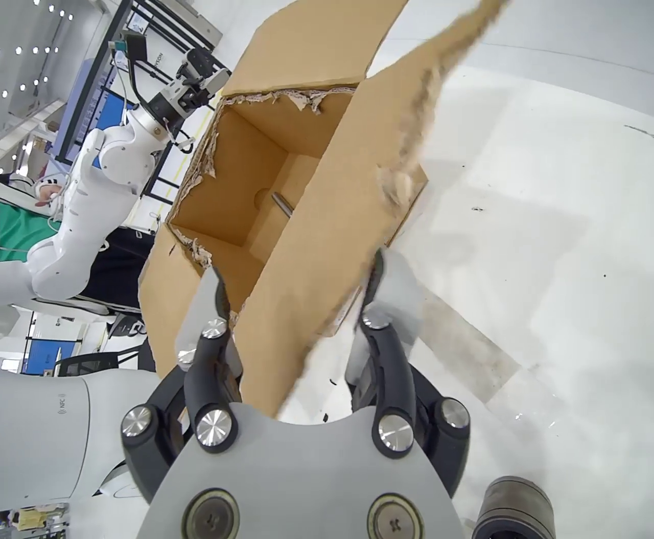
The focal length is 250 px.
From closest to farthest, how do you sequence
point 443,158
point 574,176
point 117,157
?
point 574,176, point 443,158, point 117,157

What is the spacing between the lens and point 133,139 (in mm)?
415

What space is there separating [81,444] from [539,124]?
763mm

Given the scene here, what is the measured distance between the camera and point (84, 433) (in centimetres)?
37.1

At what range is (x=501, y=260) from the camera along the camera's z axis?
233 mm

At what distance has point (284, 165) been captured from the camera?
1.713ft

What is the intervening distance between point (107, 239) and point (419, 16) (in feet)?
6.086

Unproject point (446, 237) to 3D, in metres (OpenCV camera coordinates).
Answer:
(0.148, -0.027, 0.272)

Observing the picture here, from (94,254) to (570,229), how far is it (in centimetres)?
75.6

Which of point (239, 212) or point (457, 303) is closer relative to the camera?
point (457, 303)

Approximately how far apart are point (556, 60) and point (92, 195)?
4.805 feet

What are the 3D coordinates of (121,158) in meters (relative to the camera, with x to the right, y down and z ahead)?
(-0.338, -0.181, 0.418)

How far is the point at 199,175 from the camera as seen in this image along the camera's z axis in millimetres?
440

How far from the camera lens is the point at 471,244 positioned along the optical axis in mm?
254

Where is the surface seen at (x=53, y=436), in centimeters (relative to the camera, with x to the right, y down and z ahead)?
(-40.6, 27.3, 34.1)

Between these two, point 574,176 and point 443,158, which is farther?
point 443,158

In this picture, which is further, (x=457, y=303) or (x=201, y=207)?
(x=201, y=207)

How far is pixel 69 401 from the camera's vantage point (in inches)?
14.94

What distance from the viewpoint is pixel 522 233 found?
0.226m

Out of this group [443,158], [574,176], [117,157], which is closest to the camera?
[574,176]

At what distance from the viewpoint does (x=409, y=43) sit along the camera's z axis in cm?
121.9

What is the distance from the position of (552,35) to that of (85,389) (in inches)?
68.54

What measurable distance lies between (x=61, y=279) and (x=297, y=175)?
53.2 centimetres
